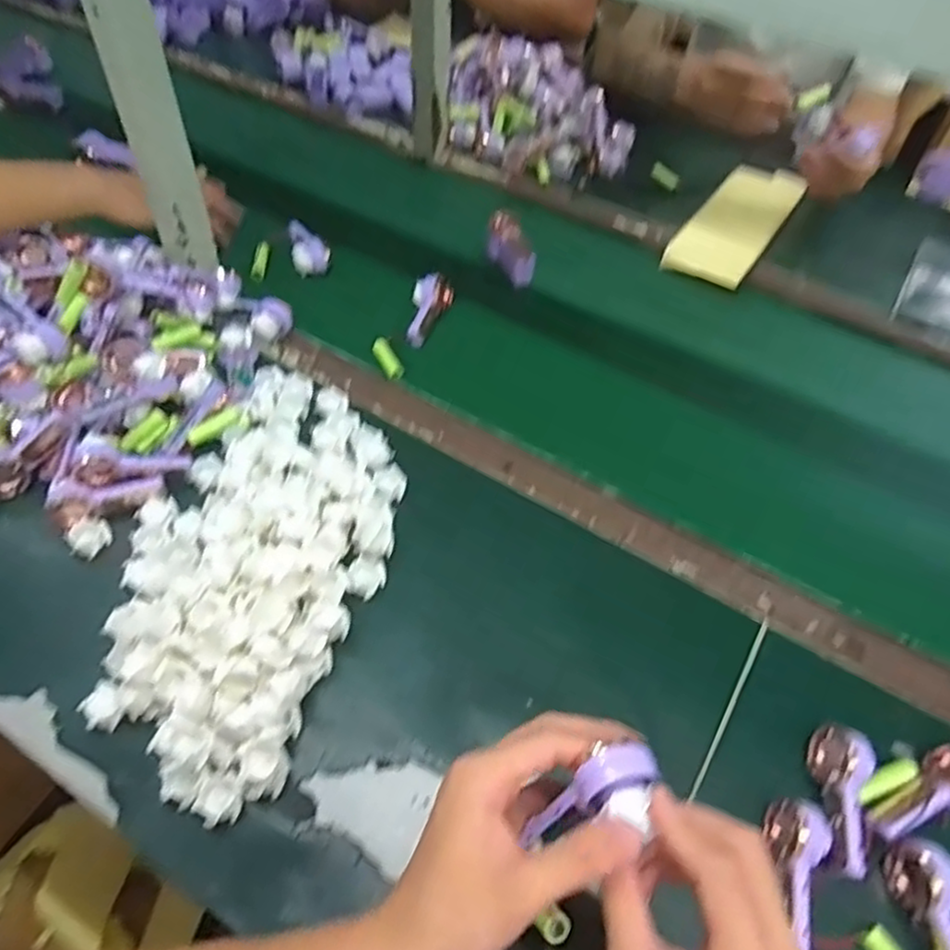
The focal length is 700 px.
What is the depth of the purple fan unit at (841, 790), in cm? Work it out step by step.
Edge pixels: (847, 726), (833, 866)
Actual size ≈ 9.8 cm
Size in the image = sqrt((847 - 833)^2 + (866 - 726)^2) = 141 px
Depth = focal length * actual size / size in the image = 700 * 9.8 / 141 = 48.7 cm
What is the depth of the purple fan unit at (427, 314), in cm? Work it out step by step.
Edge pixels: (447, 281), (405, 338)
Actual size ≈ 8.2 cm
Size in the image = sqrt((447 - 405)^2 + (338 - 281)^2) = 71 px
Depth = focal length * actual size / size in the image = 700 * 8.2 / 71 = 80.8 cm
